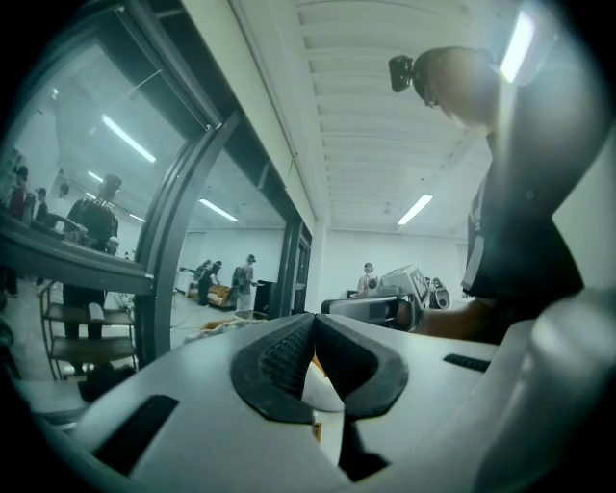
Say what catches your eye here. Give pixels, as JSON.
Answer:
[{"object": "white slipper", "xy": [323, 384]}]

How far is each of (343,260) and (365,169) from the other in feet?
7.28

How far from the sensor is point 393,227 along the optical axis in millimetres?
3474

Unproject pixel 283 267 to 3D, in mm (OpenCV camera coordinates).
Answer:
(-369, 332, 2011)

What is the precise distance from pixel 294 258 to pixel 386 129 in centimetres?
202.6

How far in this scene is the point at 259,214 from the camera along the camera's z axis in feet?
12.84

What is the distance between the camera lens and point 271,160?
3.508 ft

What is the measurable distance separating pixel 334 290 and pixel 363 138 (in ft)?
10.06

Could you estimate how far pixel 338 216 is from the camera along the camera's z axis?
3.55 metres

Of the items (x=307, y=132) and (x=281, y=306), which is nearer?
(x=307, y=132)

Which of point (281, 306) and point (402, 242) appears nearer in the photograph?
point (281, 306)

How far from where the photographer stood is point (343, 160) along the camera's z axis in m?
1.90

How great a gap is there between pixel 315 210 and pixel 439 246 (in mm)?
3579

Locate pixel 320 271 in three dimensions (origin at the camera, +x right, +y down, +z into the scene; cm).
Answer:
(22.4, 54.4, 284.2)

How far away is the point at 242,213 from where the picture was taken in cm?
389.5

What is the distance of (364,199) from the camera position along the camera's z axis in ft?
8.95

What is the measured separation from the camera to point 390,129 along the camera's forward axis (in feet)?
4.22

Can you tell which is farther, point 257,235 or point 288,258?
point 257,235
